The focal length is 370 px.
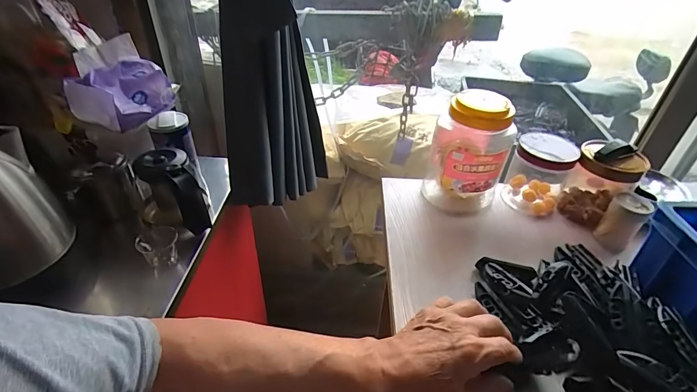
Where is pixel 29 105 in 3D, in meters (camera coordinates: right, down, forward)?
(-0.490, -0.139, 0.566)

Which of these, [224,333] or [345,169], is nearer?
[224,333]

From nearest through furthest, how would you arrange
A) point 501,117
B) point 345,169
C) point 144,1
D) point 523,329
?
point 523,329 < point 501,117 < point 144,1 < point 345,169

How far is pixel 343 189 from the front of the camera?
1.284m

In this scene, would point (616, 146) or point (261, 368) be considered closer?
point (261, 368)

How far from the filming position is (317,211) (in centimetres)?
124.8

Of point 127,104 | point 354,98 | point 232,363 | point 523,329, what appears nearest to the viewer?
point 232,363

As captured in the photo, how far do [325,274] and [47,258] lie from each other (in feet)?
3.087

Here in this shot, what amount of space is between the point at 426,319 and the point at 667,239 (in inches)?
10.75

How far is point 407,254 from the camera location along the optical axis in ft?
1.703

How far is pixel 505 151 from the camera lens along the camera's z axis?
0.529 metres

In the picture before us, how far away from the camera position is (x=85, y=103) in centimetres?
52.9

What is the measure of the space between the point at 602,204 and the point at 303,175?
0.519 meters

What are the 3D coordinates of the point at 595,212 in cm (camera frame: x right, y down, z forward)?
(36.8, 2.5, 55.0)

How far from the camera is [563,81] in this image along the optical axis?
1.623m

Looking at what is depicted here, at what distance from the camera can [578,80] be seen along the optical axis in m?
1.601

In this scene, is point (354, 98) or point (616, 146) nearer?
point (616, 146)

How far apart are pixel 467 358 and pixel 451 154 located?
28.8cm

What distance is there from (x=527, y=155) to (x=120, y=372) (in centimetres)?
55.5

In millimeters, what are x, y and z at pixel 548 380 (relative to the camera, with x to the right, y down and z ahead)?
(197, 181, 363)

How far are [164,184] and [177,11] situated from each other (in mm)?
370

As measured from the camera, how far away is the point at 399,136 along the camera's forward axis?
1081 millimetres

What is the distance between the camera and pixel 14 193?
0.441 metres
